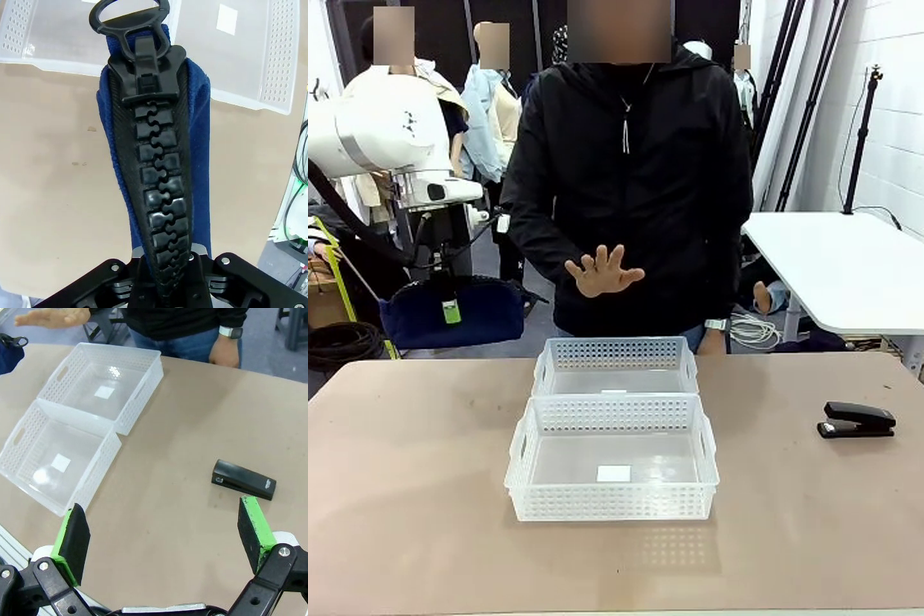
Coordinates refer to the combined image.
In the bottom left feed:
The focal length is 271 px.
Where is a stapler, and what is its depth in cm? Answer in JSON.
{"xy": [242, 479], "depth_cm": 45.4}
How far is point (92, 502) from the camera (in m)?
0.537
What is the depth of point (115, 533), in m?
0.494
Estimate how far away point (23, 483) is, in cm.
56.2
